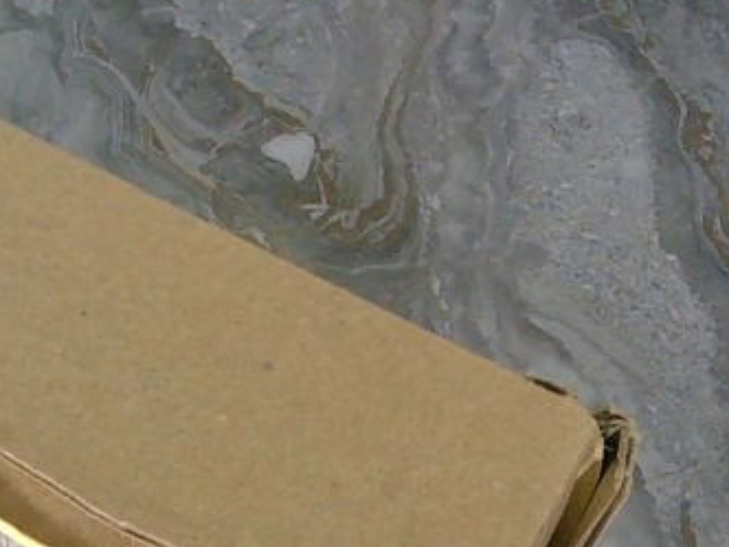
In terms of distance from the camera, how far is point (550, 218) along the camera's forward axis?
0.310 meters

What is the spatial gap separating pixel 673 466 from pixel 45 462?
22.0 cm

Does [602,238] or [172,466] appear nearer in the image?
[172,466]

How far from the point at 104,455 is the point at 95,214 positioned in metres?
0.039

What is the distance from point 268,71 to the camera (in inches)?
13.84

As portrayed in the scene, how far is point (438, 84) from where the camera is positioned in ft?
1.124

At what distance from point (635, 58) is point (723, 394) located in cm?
14.3

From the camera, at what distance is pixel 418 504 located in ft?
0.298

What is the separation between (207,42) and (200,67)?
12 millimetres

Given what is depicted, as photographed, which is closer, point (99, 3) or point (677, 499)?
point (677, 499)

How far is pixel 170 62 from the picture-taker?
0.358 m

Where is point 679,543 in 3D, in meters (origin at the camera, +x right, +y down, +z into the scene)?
(0.098, 0.083, 0.250)

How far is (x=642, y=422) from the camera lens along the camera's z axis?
0.270 metres

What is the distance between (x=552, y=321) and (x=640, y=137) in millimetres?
86

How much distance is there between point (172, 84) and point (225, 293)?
25.9 centimetres

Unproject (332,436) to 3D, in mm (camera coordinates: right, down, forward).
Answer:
(-4, 18, 96)

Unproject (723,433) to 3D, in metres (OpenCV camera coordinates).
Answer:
(0.117, 0.052, 0.265)

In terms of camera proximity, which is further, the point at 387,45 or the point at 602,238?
the point at 387,45

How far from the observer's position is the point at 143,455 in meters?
0.092

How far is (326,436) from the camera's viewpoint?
0.096 metres

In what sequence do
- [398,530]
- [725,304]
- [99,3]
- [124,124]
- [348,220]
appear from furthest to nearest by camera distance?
[99,3]
[124,124]
[348,220]
[725,304]
[398,530]

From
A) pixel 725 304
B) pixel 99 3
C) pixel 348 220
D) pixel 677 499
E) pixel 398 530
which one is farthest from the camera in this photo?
pixel 99 3

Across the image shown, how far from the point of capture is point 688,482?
0.849 ft
